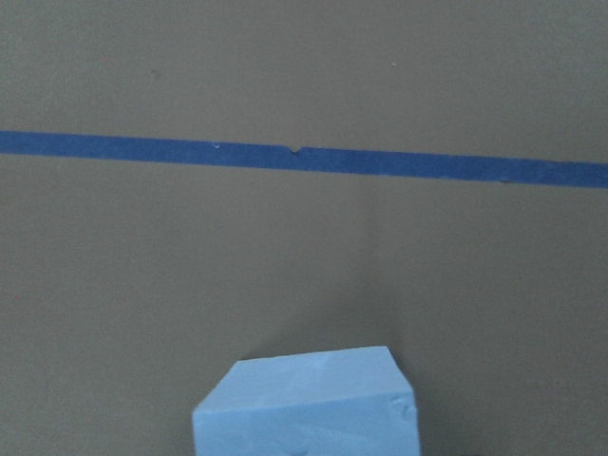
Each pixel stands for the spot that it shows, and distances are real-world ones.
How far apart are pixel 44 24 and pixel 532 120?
215 millimetres

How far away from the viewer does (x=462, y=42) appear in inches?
7.24

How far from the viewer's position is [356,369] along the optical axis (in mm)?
147

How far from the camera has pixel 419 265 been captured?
18.0 centimetres

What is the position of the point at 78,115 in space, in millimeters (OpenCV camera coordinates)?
(-99, -50, 193)

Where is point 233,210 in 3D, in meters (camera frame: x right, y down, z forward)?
(-0.030, -0.008, 0.186)

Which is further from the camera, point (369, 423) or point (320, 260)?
point (320, 260)

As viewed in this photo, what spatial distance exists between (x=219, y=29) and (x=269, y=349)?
13.8cm

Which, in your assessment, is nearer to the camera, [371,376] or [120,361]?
[371,376]

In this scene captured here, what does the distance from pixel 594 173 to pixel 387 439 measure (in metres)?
0.138

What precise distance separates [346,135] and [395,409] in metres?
0.111

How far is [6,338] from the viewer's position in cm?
19.0

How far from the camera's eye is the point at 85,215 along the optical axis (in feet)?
0.624

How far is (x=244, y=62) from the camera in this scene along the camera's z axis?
7.45 inches

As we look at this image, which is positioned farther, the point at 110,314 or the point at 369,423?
the point at 110,314

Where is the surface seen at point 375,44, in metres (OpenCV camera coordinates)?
(0.030, -0.078, 0.186)

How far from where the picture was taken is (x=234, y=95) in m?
0.189

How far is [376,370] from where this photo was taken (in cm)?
14.1

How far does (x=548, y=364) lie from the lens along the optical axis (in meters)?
0.175

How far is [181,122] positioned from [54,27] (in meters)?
0.074

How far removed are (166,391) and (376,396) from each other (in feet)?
0.344
